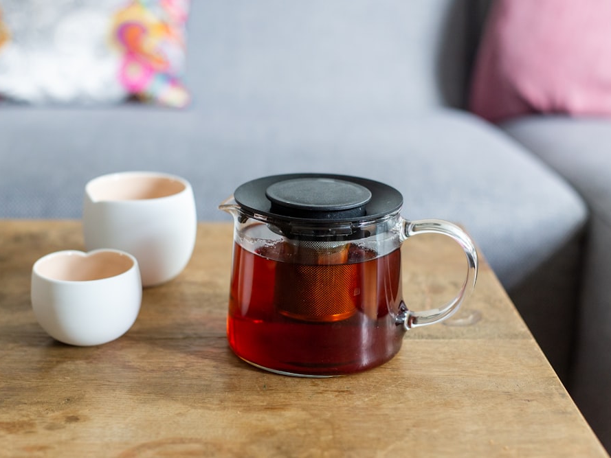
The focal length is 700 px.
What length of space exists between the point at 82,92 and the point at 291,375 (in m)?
1.12

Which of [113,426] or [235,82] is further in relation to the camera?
[235,82]

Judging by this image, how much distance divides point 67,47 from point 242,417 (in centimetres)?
119

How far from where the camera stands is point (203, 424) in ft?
1.59

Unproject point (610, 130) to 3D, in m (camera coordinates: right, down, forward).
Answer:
(0.61, -0.20, 1.42)

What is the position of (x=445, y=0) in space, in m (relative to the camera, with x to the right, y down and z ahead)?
(0.34, -0.55, 1.68)

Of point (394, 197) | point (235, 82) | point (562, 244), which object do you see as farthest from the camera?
point (235, 82)

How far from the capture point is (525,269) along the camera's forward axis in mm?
1103

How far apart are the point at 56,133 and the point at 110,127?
10cm

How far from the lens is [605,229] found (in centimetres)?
105

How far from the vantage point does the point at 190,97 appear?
5.23ft

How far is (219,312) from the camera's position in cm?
66

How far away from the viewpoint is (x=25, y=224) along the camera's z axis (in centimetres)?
87

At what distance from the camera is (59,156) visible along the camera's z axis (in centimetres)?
117

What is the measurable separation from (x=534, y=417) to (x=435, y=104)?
1.26 m

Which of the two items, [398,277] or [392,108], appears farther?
[392,108]

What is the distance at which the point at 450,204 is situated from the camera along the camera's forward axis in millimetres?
1111

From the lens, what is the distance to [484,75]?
1628 millimetres

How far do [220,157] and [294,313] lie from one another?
27.4 inches

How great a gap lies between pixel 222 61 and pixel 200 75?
2.4 inches

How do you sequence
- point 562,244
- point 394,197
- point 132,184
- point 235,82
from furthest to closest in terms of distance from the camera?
point 235,82 > point 562,244 > point 132,184 > point 394,197

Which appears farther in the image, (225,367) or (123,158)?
(123,158)

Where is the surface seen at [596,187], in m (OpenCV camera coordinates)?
(0.46, -0.07, 1.12)
